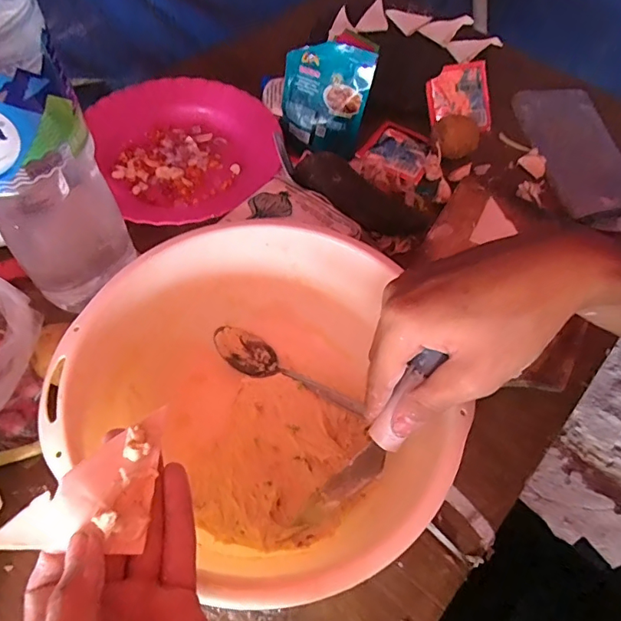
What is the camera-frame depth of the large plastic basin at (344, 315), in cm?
34.1
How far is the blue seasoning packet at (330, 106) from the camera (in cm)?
49.9
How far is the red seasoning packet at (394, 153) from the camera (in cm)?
55.4
